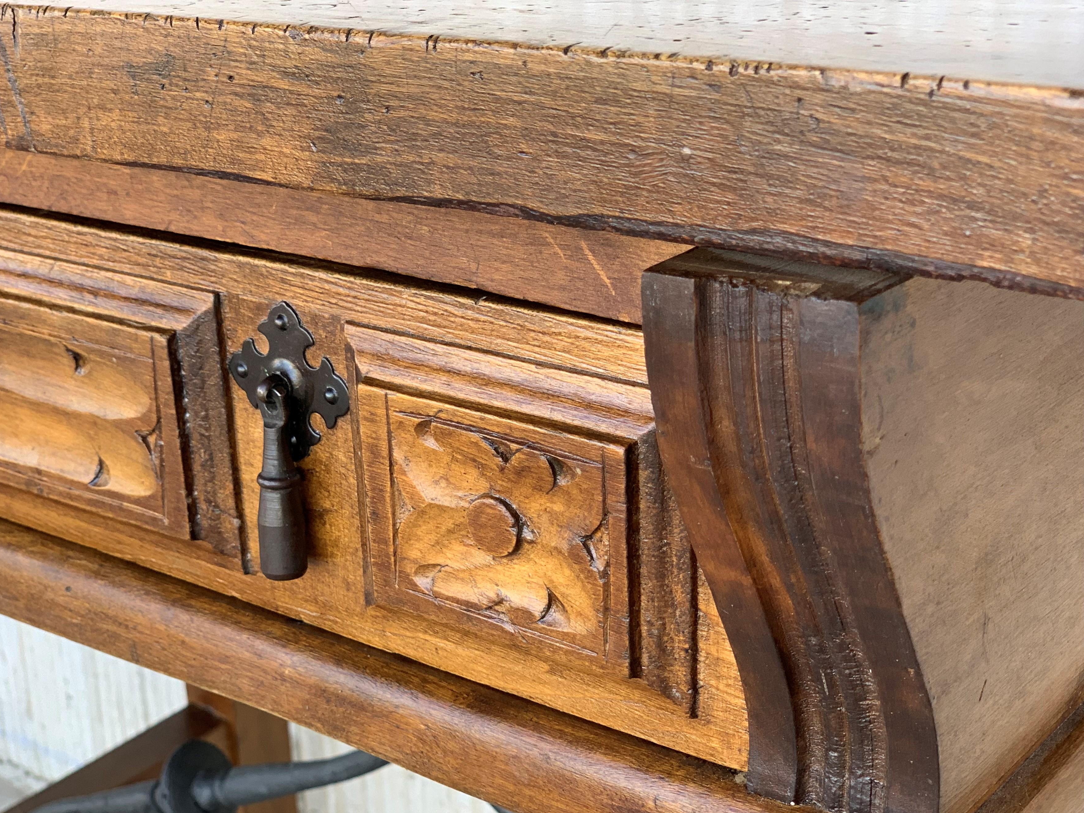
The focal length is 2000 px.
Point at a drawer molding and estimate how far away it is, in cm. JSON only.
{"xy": [522, 504], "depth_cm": 57.1}
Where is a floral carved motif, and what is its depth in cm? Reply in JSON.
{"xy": [501, 527], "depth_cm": 57.5}
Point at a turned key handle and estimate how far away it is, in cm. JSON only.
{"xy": [286, 431], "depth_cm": 62.1}
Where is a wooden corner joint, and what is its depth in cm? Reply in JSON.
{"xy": [793, 528], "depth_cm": 50.8}
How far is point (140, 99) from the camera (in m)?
0.572
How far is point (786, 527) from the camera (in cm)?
50.9
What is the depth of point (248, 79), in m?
0.542
